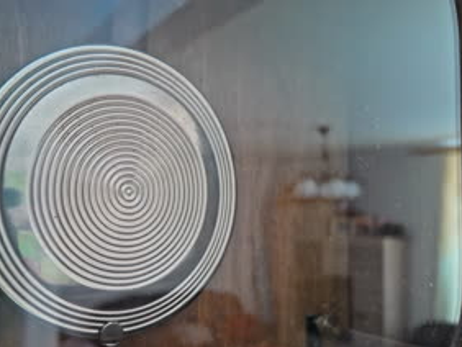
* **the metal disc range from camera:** 32.3 cm.
